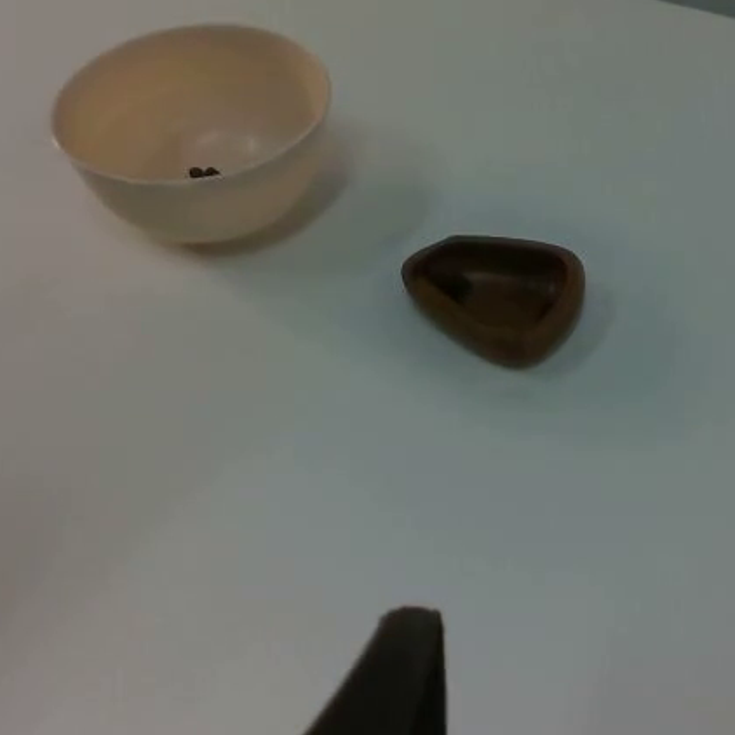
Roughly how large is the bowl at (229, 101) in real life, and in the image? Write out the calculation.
Real span ≈ 13.7 cm
Edges: (53, 134), (319, 134)
Span in the image = 319 - 53 = 266 px
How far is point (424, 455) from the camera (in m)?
0.49
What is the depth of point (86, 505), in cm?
47.2
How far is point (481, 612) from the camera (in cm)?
43.2
